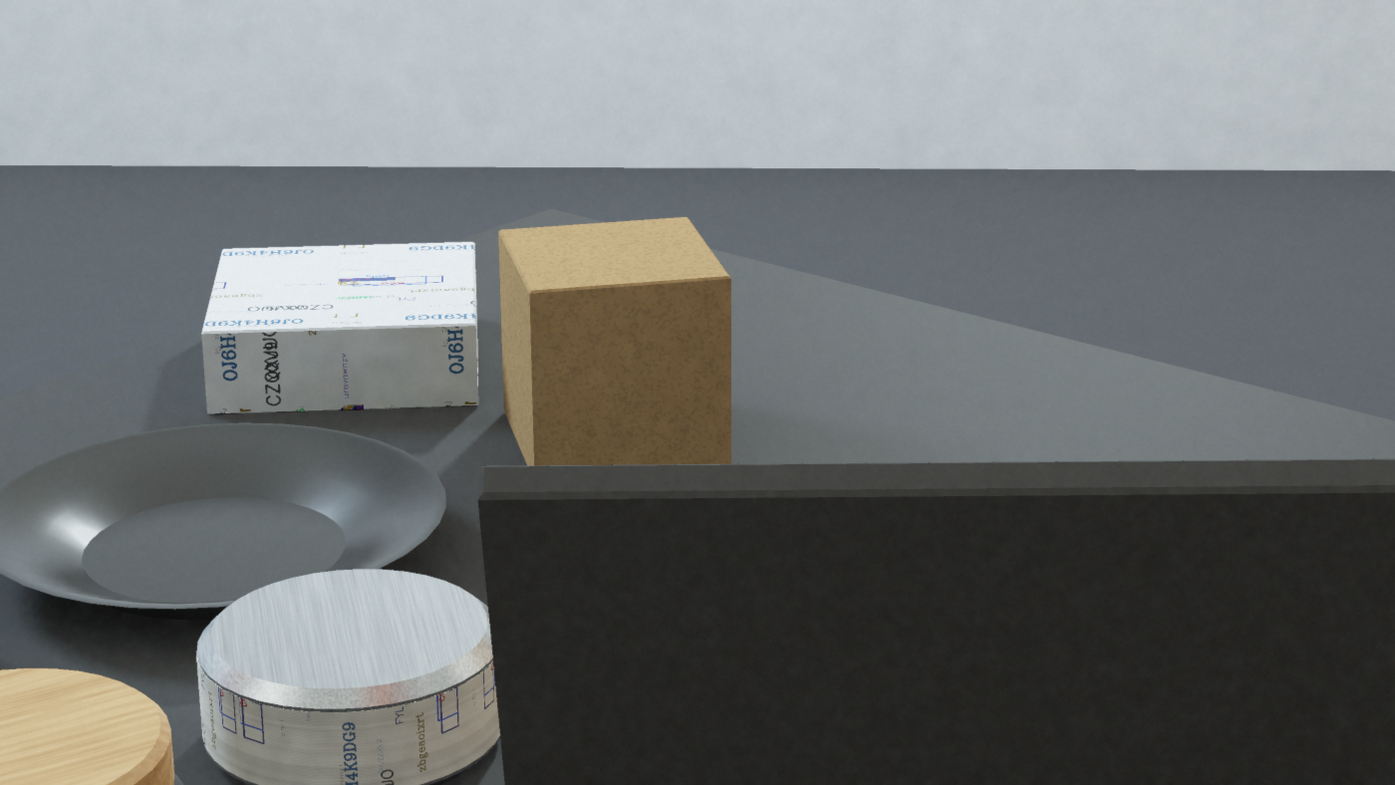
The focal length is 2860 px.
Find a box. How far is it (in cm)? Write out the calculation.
Pixel: (342, 329)
Edges: (202, 332), (476, 323)
Span in the image = √((476 - 202)² + (332 - 323)²) = 274 px
Physical span ≈ 9.9 cm
Distance = focal length · physical span / span in the image = 2860 · 9.9 / 274 = 103.3 cm
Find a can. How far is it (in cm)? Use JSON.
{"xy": [349, 681], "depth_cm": 76.8}
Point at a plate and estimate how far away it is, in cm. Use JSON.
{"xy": [211, 515], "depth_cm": 95.1}
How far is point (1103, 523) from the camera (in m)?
0.533
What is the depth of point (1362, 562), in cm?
54.3
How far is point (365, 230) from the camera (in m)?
4.003
